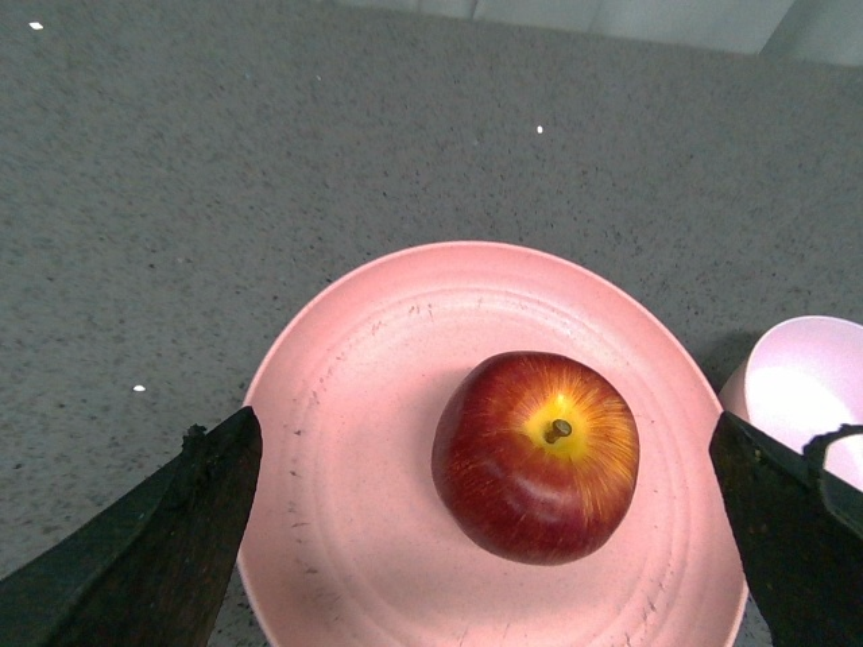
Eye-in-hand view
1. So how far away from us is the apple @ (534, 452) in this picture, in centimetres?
18 centimetres
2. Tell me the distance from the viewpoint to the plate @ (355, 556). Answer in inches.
9 inches
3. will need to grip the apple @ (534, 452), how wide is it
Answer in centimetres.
7 centimetres
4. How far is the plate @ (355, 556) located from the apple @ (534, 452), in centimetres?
9 centimetres
